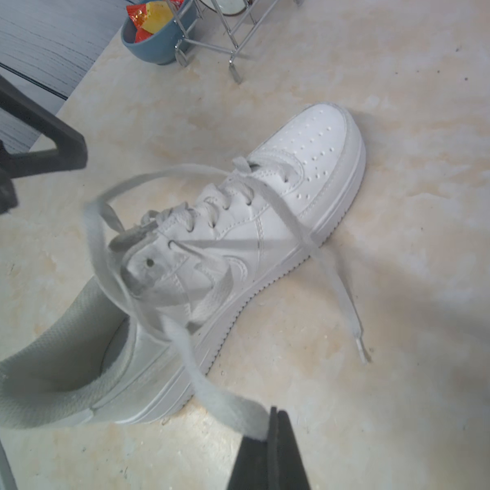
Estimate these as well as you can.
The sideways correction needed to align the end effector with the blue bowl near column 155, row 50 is 15 cm to the left.
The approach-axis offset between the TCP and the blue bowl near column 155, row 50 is 38 cm.
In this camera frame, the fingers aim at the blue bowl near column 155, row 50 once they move up.
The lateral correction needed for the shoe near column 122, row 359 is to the left.
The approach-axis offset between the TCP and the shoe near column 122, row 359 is 5 cm.
